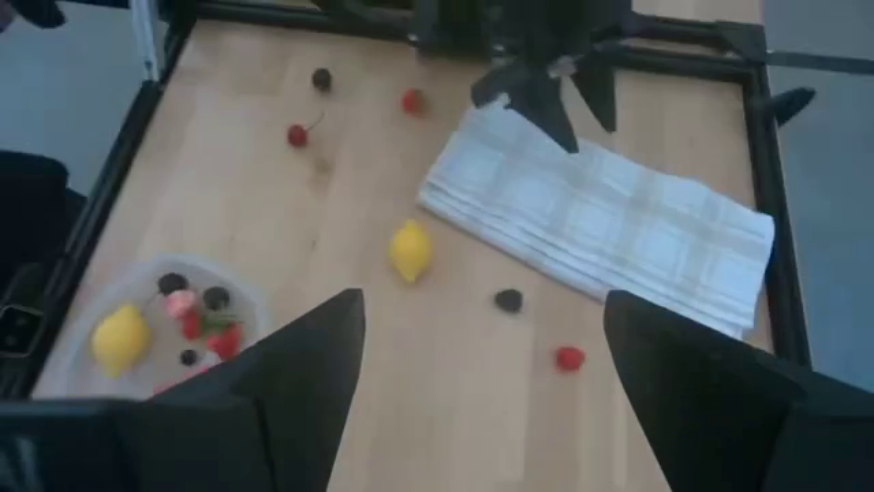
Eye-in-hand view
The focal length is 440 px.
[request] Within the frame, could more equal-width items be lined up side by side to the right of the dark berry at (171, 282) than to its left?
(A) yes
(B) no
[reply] A
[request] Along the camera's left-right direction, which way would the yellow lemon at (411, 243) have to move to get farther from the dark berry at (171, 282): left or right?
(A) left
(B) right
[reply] B
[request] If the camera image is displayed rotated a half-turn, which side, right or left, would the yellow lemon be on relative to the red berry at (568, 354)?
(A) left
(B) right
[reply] B
